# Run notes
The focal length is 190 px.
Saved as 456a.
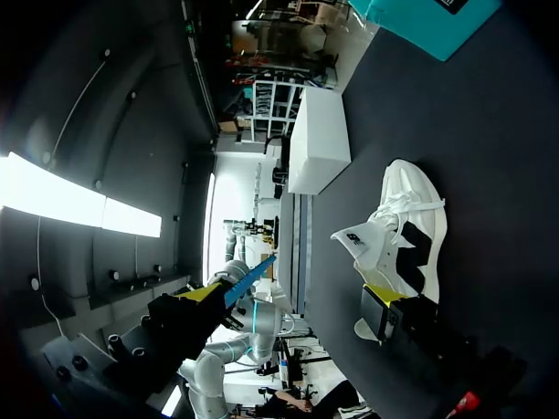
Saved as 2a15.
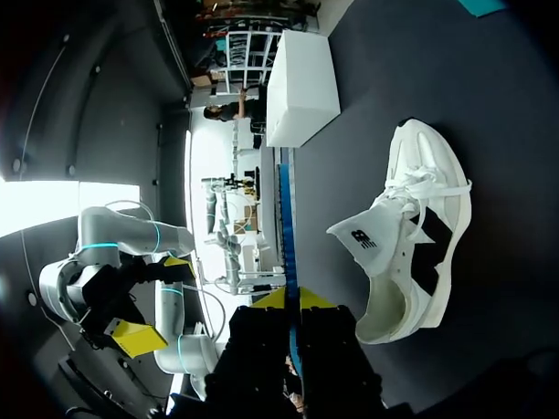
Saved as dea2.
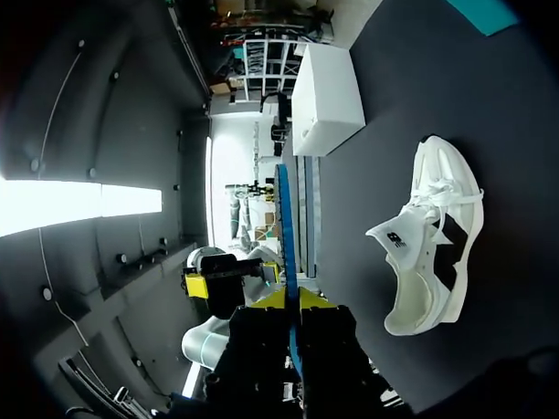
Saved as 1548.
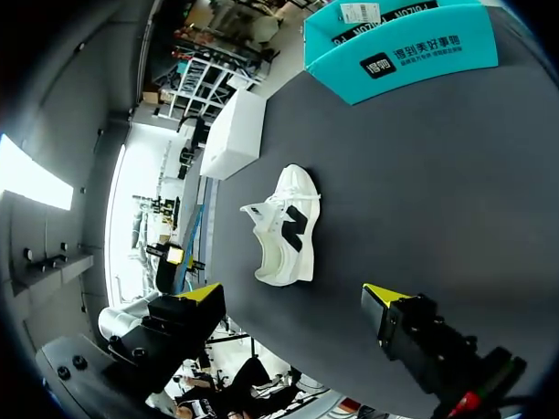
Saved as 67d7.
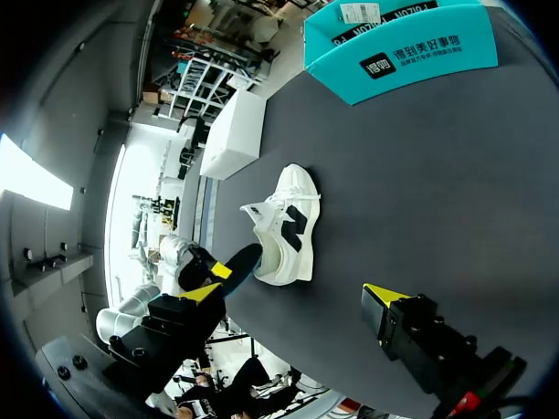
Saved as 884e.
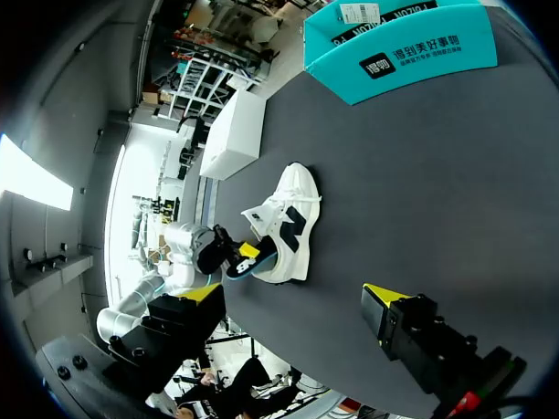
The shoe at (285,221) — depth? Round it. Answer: 41 centimeters
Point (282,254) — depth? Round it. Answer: 39 centimeters
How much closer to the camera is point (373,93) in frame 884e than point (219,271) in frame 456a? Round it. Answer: 14 centimeters
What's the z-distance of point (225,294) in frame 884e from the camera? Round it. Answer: 82 centimeters
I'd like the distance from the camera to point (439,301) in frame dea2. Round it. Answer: 16 centimeters
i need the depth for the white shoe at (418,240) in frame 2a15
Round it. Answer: 15 centimeters
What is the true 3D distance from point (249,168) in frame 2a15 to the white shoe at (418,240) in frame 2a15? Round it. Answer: 421 centimeters
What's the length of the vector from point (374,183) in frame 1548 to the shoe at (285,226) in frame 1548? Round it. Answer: 20 centimeters
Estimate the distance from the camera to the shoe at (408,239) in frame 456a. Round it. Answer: 21 centimeters
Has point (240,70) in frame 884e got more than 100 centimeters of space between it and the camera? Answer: yes
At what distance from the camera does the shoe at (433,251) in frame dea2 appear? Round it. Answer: 17 centimeters
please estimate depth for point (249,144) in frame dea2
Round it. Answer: 469 centimeters
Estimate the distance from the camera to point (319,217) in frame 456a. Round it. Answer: 87 centimeters
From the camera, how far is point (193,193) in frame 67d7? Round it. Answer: 179 centimeters
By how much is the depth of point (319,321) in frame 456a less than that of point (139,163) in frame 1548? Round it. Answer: 302 centimeters
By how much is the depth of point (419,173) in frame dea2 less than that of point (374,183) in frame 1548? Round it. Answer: 12 centimeters
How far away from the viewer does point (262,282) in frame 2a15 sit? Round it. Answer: 211 centimeters
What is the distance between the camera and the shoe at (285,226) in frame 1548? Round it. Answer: 40 centimeters
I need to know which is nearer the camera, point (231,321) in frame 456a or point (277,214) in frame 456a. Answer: point (231,321) in frame 456a
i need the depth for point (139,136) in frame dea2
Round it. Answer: 270 centimeters
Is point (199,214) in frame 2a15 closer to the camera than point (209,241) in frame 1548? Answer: no
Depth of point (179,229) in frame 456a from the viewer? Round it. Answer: 472 centimeters
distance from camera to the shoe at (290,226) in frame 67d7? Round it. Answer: 41 centimeters
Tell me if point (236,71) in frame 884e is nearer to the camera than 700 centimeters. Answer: yes
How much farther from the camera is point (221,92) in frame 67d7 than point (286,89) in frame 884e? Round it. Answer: 315 centimeters
